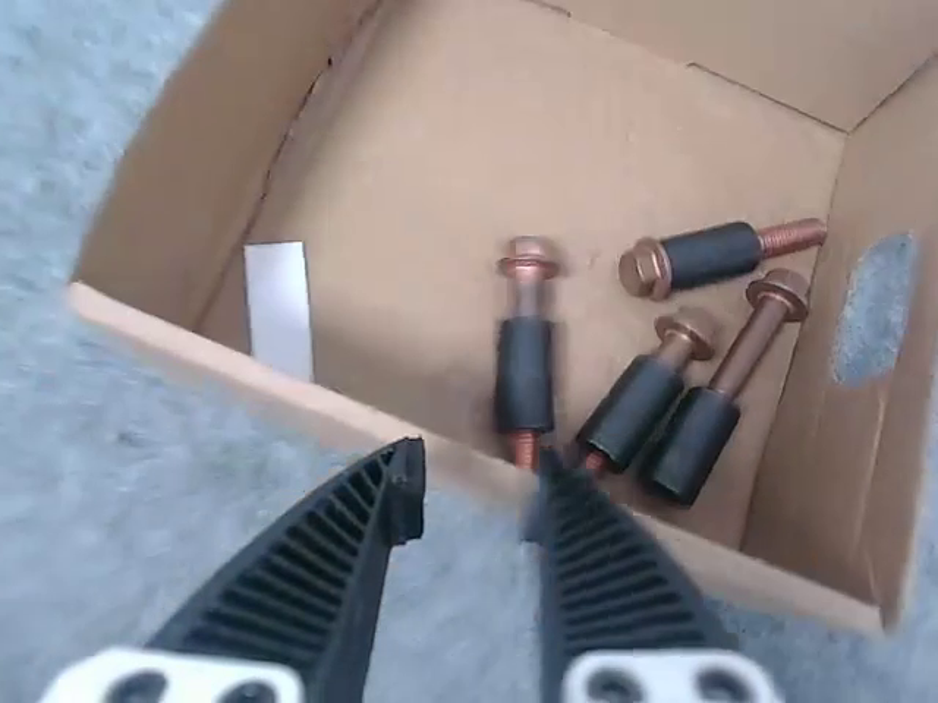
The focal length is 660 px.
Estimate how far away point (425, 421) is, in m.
0.207
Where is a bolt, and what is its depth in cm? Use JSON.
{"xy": [777, 296], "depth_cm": 21.8}
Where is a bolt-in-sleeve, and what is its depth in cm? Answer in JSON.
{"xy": [525, 355], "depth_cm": 20.6}
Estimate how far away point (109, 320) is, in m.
0.137
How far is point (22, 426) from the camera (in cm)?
19.2
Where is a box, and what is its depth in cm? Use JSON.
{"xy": [392, 135], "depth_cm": 23.2}
